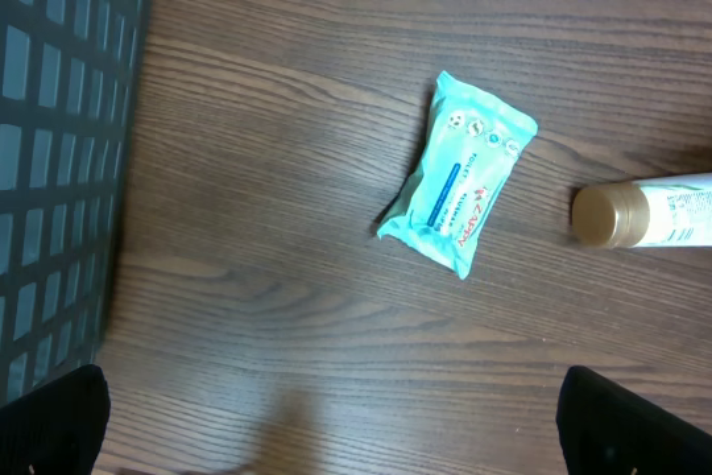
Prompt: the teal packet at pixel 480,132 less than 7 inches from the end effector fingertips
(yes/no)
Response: no

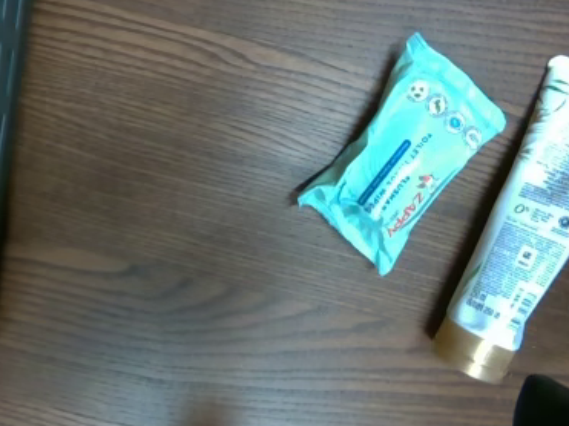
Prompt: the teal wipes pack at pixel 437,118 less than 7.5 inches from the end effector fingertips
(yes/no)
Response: no

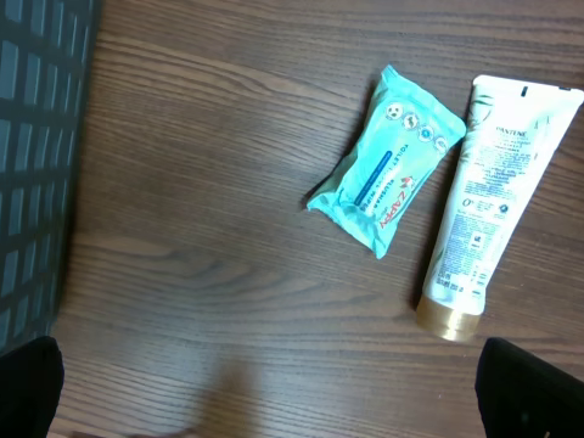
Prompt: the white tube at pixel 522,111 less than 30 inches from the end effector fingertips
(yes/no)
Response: yes

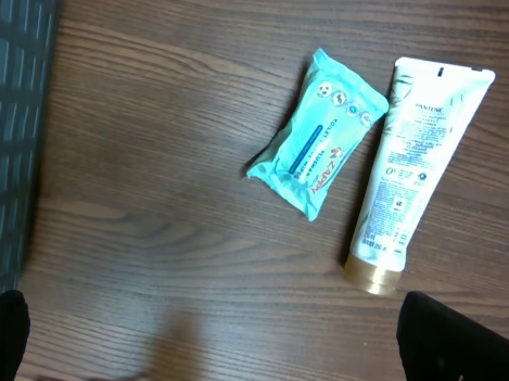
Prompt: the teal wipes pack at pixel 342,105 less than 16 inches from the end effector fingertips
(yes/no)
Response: yes

